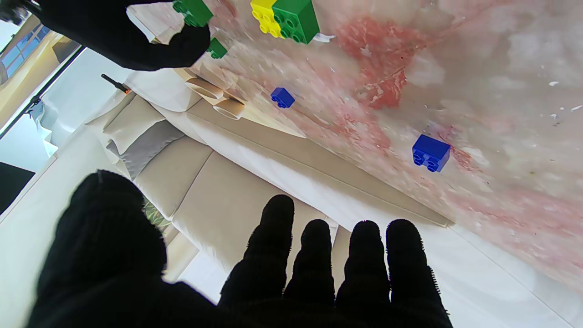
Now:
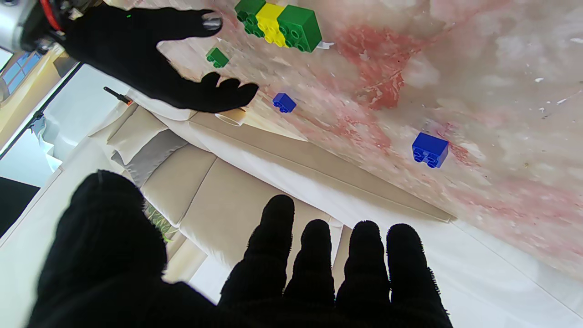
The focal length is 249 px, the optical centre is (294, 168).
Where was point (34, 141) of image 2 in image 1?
[32, 127]
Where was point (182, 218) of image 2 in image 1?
[176, 211]
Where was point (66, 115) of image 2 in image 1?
[65, 101]
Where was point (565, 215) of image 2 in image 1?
[568, 227]
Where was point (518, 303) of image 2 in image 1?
[513, 313]
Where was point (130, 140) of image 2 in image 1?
[126, 129]
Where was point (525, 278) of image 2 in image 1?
[521, 287]
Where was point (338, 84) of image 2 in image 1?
[337, 80]
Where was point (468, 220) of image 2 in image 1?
[466, 226]
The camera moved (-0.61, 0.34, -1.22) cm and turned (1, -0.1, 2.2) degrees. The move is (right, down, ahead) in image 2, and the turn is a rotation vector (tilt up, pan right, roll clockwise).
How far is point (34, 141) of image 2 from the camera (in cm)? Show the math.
In image 1: (32, 127)
Lens distortion: too large to triangulate
Depth ~ 219.9 cm
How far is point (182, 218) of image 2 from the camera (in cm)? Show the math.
In image 1: (176, 211)
Lens distortion: small
With the camera's turn undone = (176, 211) rotated by (-1, 0.1, -2.2) degrees = (178, 220)
Shift in x = 178 - 182 = -4 px, too small to triangulate
Depth ~ 68.1 cm
